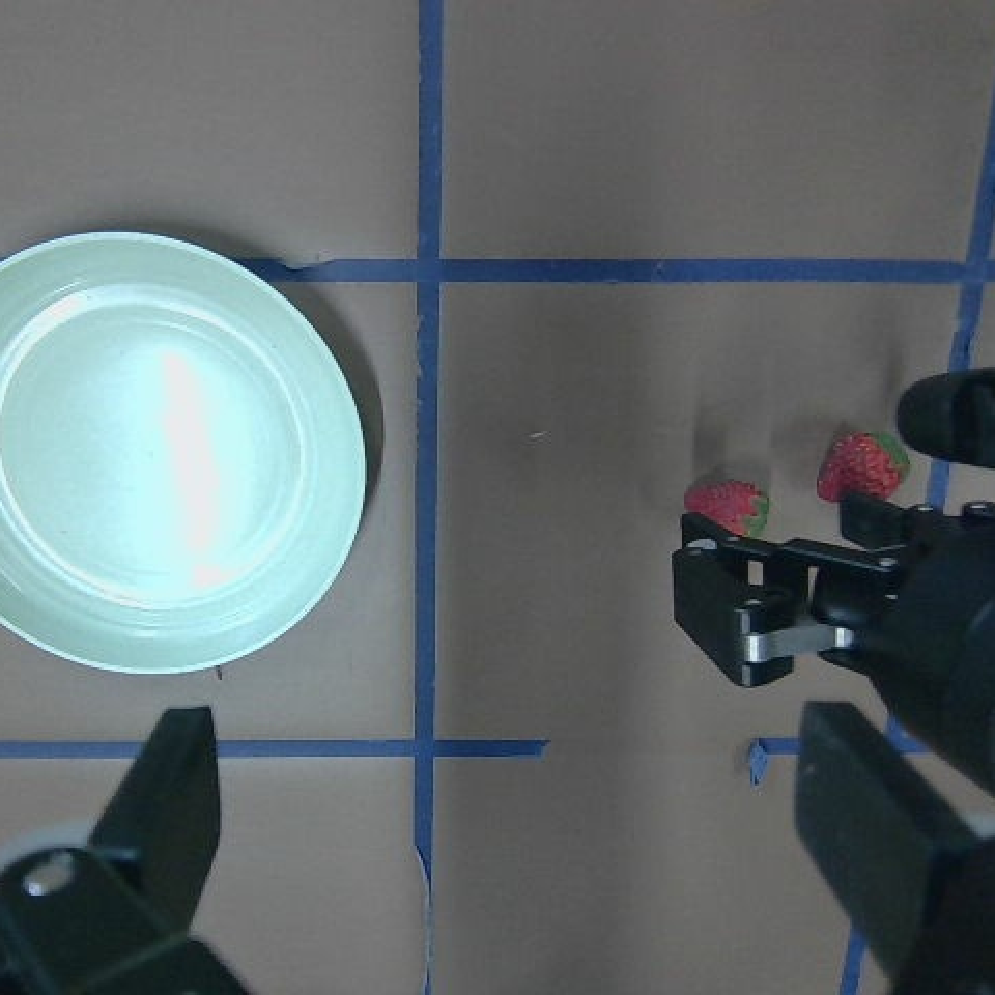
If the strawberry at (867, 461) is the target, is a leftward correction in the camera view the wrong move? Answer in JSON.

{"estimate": "yes"}

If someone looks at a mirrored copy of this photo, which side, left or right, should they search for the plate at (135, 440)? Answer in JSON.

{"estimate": "right"}

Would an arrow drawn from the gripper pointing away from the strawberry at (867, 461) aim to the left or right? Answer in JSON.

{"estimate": "left"}

